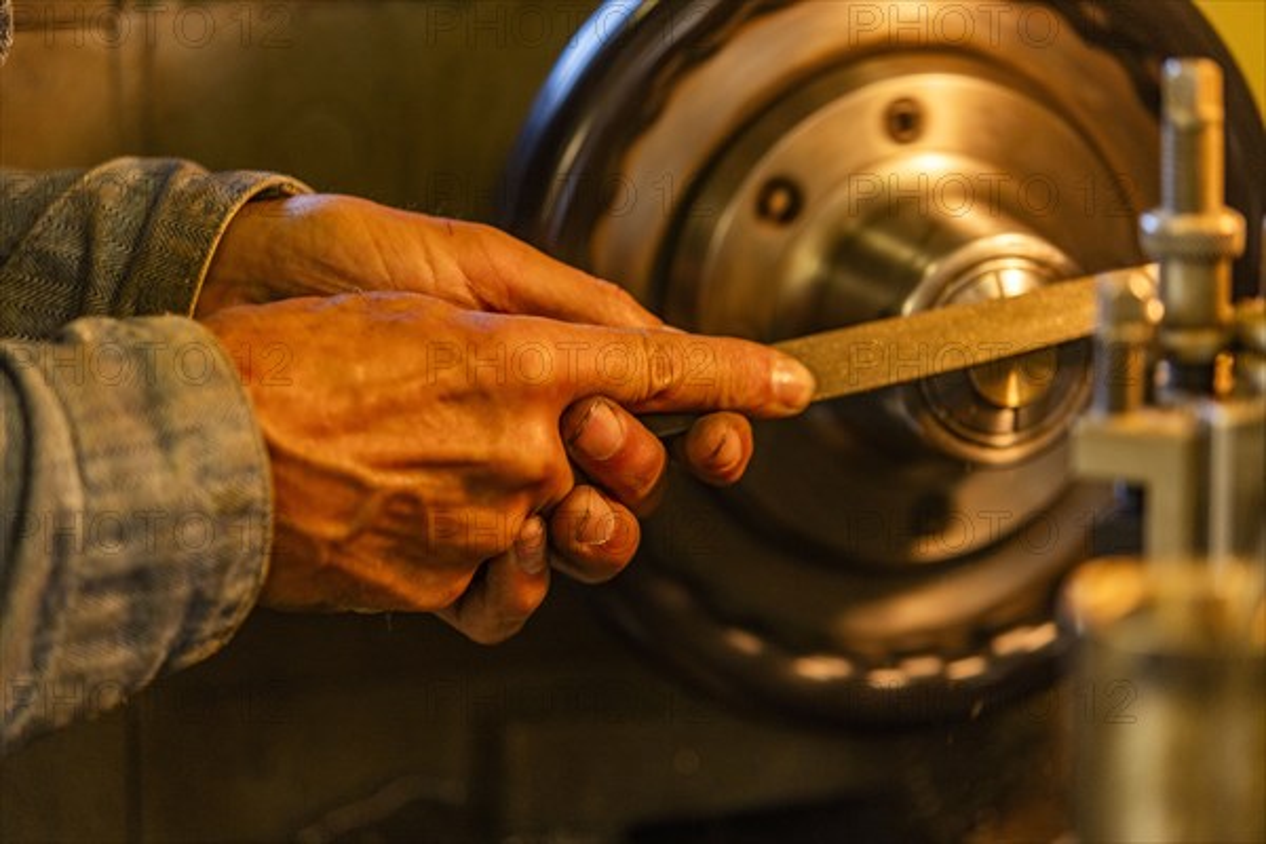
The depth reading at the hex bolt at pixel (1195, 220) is 0.749 m.
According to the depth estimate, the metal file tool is 0.977 m from the camera.
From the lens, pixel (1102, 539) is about 1.120 m away.
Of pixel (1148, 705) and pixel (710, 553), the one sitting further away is pixel (710, 553).
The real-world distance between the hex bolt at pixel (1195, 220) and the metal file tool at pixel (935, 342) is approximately 0.234 m.
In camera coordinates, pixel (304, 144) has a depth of 1.054 m.
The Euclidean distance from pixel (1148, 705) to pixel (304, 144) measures 0.485 m.
